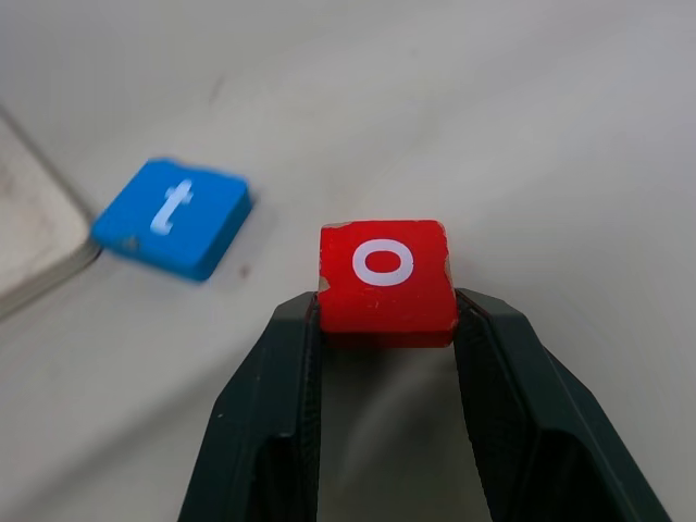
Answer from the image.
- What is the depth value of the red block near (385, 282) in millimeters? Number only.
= 93
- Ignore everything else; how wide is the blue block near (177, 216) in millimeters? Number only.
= 34
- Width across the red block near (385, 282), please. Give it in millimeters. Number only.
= 28
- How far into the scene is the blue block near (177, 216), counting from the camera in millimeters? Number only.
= 112
